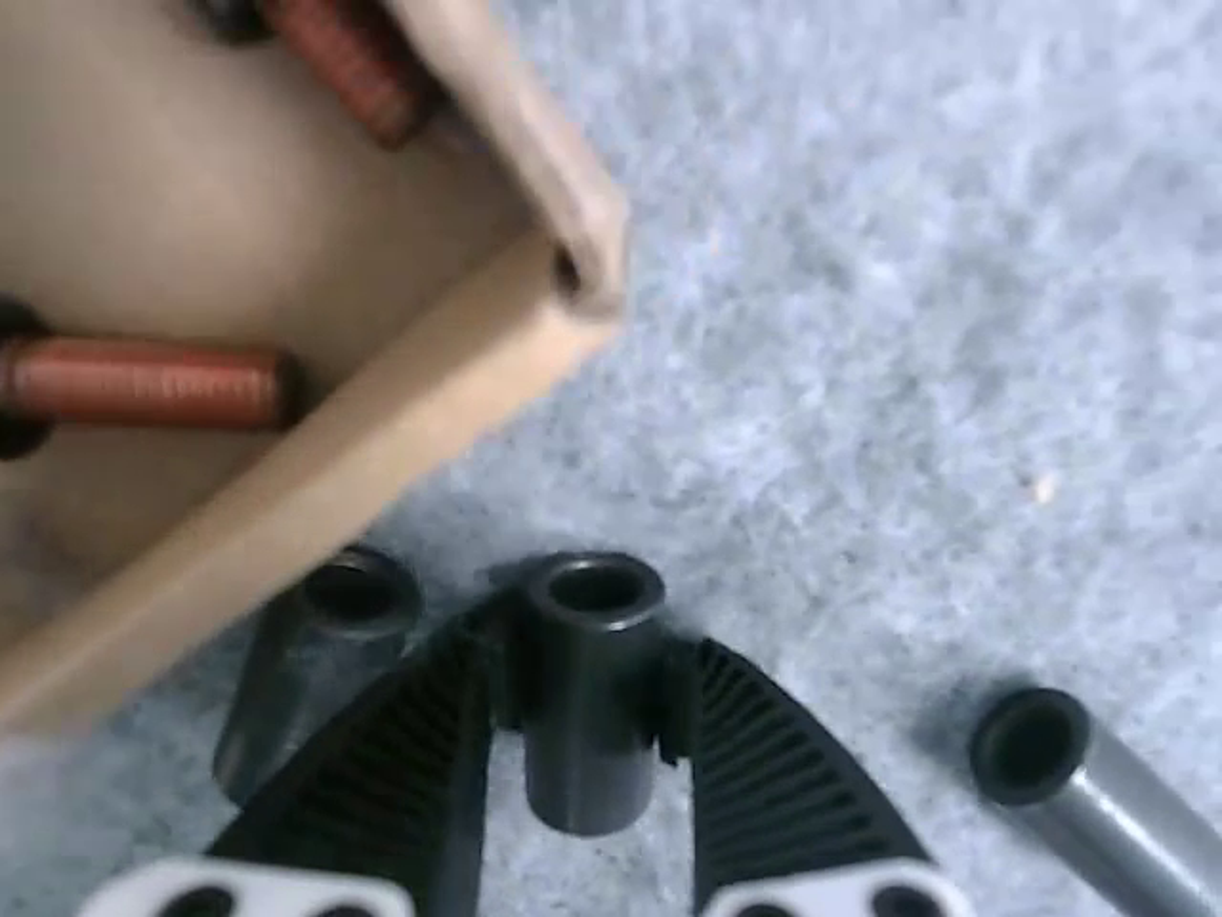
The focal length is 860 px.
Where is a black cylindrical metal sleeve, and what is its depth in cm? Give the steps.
Pixel: (1051, 763)
Endpoints: (1065, 858), (1144, 765)
Size in pixels = √((1144 − 1065)² + (858 − 765)²) = 122 px
Physical size ≈ 1.7 cm
Distance = focal length × physical size ÷ size in pixels = 860 × 1.7 ÷ 122 = 12.0 cm
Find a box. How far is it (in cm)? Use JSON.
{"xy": [193, 191], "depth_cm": 9.5}
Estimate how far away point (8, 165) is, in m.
0.10
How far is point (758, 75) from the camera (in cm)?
9.1
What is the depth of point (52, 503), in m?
0.11
